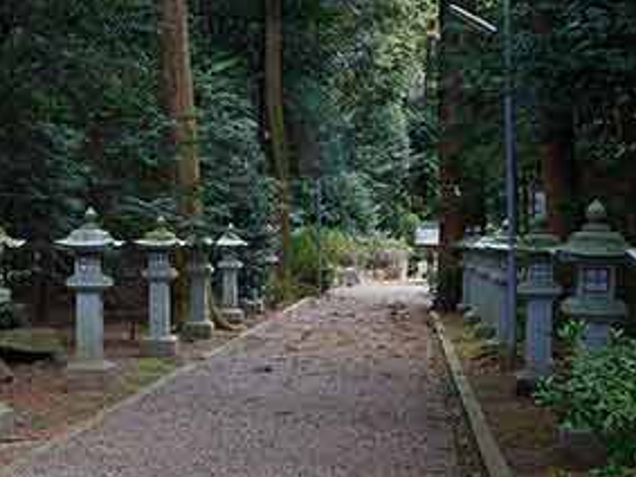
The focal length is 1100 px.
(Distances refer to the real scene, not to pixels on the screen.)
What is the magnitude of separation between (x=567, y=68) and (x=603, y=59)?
401 millimetres

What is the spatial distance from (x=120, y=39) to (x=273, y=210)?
38.2 feet

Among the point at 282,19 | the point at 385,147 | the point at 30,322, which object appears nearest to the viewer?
the point at 30,322

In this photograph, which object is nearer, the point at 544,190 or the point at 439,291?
the point at 544,190

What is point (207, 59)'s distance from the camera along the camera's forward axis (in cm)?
2660

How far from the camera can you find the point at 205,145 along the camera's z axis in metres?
23.2

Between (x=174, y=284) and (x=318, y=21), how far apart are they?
46.7ft

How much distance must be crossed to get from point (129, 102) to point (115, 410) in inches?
250

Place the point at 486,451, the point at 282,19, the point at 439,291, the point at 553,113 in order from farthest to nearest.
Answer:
1. the point at 282,19
2. the point at 439,291
3. the point at 553,113
4. the point at 486,451

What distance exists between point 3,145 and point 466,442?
721 cm

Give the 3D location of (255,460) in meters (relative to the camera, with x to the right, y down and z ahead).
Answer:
(-0.52, 1.82, 8.95)

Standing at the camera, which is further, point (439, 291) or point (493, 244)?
point (439, 291)

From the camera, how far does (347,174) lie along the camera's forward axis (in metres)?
43.3

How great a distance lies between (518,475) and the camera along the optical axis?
8.27 metres

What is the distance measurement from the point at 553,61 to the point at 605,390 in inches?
216

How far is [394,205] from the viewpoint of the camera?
54.3 meters

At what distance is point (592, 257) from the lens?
9.40 meters

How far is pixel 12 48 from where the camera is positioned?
12.9 meters

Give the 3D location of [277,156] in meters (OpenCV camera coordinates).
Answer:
(-1.11, -2.19, 29.68)

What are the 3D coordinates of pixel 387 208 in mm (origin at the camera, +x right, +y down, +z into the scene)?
(3309, -1438, 53619)

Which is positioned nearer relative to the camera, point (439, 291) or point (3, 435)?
point (3, 435)

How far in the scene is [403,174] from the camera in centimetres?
5328

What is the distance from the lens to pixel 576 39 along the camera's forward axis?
9069 millimetres
